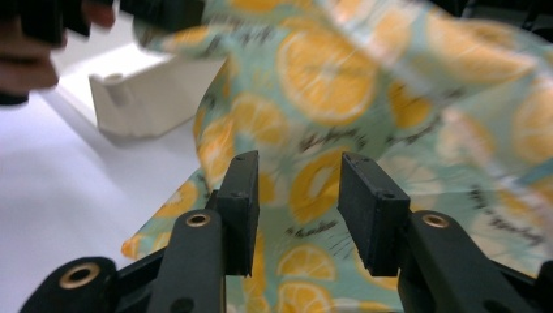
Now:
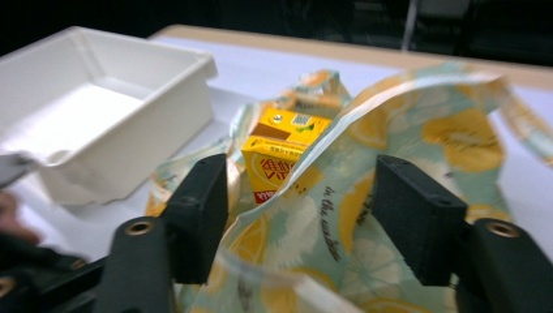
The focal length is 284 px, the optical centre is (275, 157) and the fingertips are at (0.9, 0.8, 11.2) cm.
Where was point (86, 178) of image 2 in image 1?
[131, 105]
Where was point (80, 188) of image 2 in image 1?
[123, 115]
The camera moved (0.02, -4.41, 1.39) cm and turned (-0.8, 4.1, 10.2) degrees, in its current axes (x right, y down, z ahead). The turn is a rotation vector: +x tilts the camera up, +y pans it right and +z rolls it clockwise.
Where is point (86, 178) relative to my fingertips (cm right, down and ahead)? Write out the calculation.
Same point in image 1: (131, 105)
Lens distortion: small
Corrected for the turn = (131, 105) rotated by (0.8, -4.1, -10.2) degrees = (96, 128)
Parallax in y = 128 − 178 = -50 px
Pixels from centre = 128 − 157 = -29 px
Depth = (focal length × move down − pixels from centre × move ahead) / parallax = (284 × (-4.41) − (-29) × 1.39) / (-50) = (-1252.44 − (-40.31)) / (-50) = -1212.13 / (-50) = 24.2 cm
Right of the camera = (x − centre x) × depth / focal length = (86 − 275) × 24.2 / 284 = -16.1 cm
Down from the camera = (y − centre y) × depth / focal length = (178 − 157) × 24.2 / 284 = 1.8 cm
From the fingertips = (right, down, depth) − fingertips = (-16.1, 1.8, 24.2) − (0.9, 0.8, 11.2) = (-17.0, 1.0, 13.0) cm
Between the fingers? no
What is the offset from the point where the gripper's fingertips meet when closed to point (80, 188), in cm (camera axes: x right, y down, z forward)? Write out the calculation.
Same point in image 1: (123, 115)
Lens distortion: small
Corrected for the turn = (123, 115) rotated by (0.8, -4.1, -10.2) degrees = (90, 140)
Parallax in y = 140 − 188 = -48 px
Pixels from centre = 140 − 157 = -17 px
Depth = (focal length × move down − pixels from centre × move ahead) / parallax = (284 × (-4.41) − (-17) × 1.39) / (-48) = (-1252.44 − (-23.63)) / (-48) = -1228.81 / (-48) = 25.6 cm
Right of the camera ≈ -17.8 cm
Down from the camera ≈ 2.8 cm
From the fingertips = (right, down, depth) − fingertips = (-17.8, 2.8, 25.6) − (0.9, 0.8, 11.2) = (-18.7, 2.0, 14.4) cm
Between the fingers? no
